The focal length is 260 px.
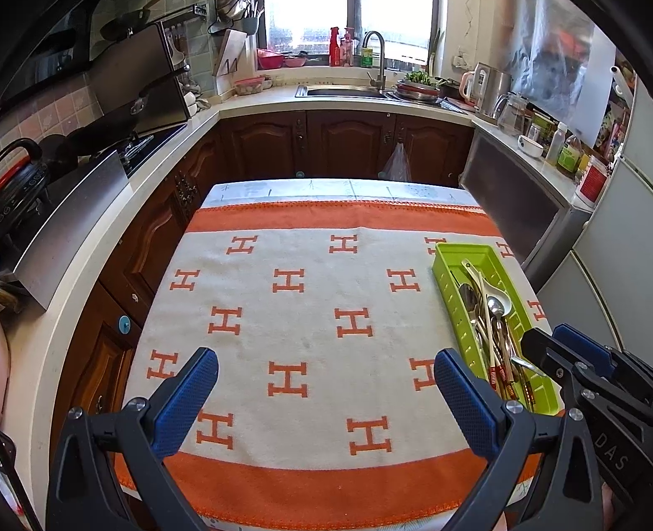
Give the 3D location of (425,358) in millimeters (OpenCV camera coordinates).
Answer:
(127, 117, 297)

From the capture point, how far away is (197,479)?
18.2 cm

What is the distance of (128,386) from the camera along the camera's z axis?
0.803 ft

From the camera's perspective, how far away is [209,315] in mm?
332

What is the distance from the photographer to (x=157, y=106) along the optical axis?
2.236ft

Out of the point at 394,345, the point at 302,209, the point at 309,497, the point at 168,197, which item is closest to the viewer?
the point at 309,497

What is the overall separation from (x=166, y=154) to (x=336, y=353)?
62.0 cm

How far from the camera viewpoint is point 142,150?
575 millimetres

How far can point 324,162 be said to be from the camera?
1045 millimetres

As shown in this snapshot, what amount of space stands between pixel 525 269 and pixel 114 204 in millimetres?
1144

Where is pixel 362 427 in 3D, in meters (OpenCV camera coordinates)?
(0.041, 0.176, 0.240)

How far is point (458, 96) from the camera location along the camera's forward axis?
107.2 centimetres

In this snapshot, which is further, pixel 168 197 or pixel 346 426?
pixel 168 197

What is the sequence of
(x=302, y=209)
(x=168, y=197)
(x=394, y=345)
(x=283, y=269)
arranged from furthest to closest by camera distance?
(x=168, y=197) > (x=302, y=209) > (x=283, y=269) > (x=394, y=345)

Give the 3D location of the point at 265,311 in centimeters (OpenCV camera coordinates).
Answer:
(-8.4, 6.2, 34.1)

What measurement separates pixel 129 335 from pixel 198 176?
0.56 meters

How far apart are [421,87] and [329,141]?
53.8 cm

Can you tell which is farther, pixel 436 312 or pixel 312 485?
pixel 436 312

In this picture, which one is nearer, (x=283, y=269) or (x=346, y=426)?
(x=346, y=426)

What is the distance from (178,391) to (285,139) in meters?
1.05

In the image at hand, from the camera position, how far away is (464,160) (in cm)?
103.8

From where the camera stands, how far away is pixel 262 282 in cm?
37.5

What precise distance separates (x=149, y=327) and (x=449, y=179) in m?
1.30
